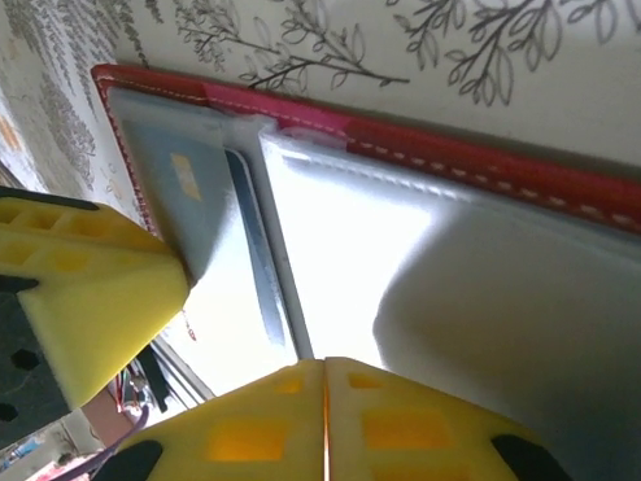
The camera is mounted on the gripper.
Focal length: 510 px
Shift needed to aim at the card holder @ (562, 319), excluding any forward motion? Answer in metres. -> right by 0.028 m; up by 0.032 m
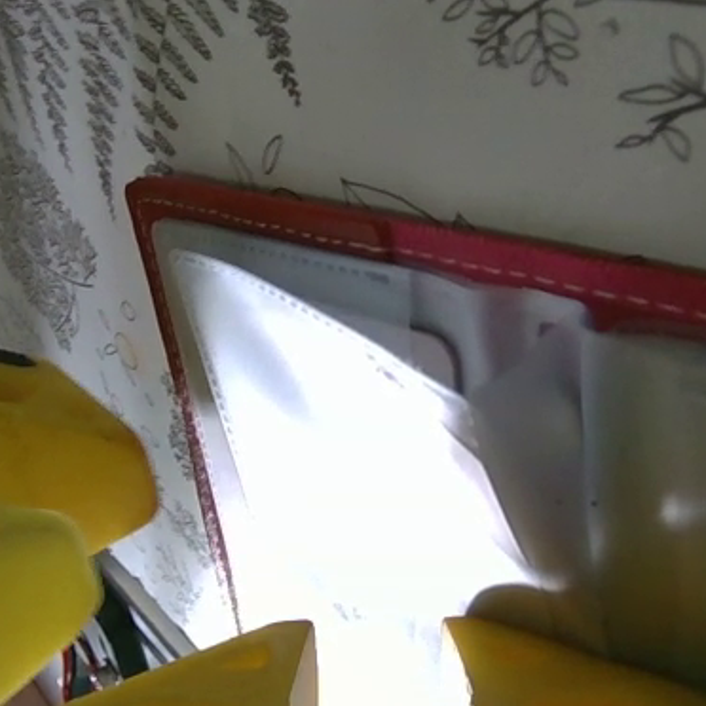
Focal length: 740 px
Shift needed to aim at the wallet, excluding any forward motion? Answer in metres. -> right by 0.026 m; up by 0.038 m
